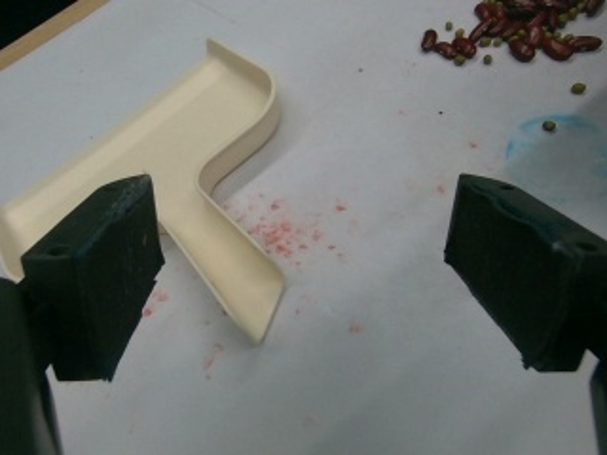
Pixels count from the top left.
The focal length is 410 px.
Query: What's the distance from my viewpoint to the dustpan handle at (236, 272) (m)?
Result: I'd say 0.187 metres.
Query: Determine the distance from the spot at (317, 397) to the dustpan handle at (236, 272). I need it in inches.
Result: About 2.6 inches, straight-line.
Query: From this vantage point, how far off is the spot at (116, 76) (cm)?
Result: It's roughly 30.1 centimetres from the lens.
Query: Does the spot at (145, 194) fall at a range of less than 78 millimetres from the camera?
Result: No
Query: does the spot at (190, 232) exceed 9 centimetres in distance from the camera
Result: Yes
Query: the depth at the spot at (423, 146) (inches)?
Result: It's 8.0 inches away.
